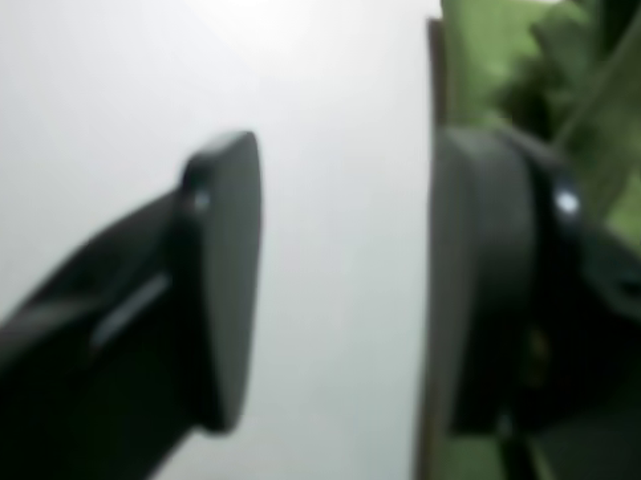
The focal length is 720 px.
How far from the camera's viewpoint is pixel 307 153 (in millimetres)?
211

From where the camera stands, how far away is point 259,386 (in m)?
0.196

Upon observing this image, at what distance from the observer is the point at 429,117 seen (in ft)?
0.729

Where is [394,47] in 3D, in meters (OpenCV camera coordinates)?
(0.024, -0.061, 0.223)

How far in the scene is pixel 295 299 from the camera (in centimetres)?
20.2

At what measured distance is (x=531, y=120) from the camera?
0.662 feet

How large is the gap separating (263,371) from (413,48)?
11.0cm

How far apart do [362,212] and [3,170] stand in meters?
0.097

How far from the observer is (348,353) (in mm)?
203

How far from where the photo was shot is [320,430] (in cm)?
19.8

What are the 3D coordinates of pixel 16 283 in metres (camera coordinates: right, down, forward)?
(-0.076, 0.011, 0.185)

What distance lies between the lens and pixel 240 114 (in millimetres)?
208

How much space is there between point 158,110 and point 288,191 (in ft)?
0.139

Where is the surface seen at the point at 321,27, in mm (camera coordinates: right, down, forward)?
(1, -65, 219)

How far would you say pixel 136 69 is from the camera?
0.203 meters

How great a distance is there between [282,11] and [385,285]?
8.8cm
